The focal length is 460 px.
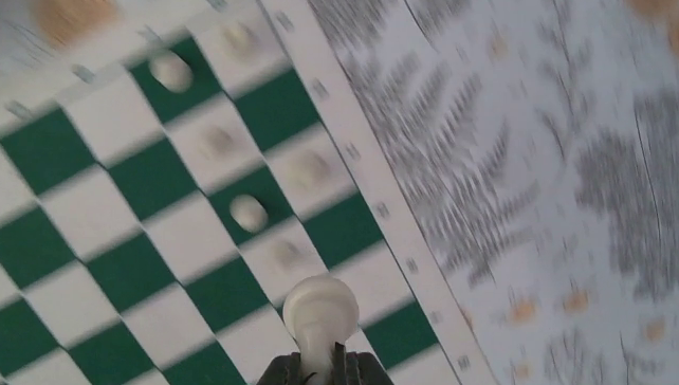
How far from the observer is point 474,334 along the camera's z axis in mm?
277

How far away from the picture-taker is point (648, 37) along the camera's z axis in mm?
267

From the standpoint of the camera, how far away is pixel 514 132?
0.262m

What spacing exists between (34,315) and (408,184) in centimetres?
21.6

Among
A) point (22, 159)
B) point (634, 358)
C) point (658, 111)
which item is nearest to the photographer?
point (22, 159)

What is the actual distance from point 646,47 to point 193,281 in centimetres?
28.6

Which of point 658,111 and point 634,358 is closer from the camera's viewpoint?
point 658,111

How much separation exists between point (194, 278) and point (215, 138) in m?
0.077

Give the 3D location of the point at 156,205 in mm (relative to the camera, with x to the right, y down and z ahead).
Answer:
(-97, 7, 234)

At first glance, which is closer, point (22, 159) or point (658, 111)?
point (22, 159)

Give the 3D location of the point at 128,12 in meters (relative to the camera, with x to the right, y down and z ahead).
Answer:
(-0.103, -0.088, 0.220)

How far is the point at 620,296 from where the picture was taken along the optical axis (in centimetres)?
29.0

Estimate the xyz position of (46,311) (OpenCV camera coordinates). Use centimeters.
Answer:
(-15.8, 6.4, 23.2)

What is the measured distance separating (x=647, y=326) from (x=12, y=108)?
390 mm

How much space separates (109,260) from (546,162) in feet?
0.819

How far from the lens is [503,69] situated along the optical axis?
0.256 metres

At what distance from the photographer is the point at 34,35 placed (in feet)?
0.704

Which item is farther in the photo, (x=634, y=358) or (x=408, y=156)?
(x=634, y=358)

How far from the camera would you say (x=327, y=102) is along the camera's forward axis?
0.242 m

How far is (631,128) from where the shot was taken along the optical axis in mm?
274

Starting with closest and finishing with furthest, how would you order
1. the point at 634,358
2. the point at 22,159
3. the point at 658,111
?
the point at 22,159 → the point at 658,111 → the point at 634,358

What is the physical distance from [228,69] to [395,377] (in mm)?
200

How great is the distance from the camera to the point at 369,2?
0.784ft
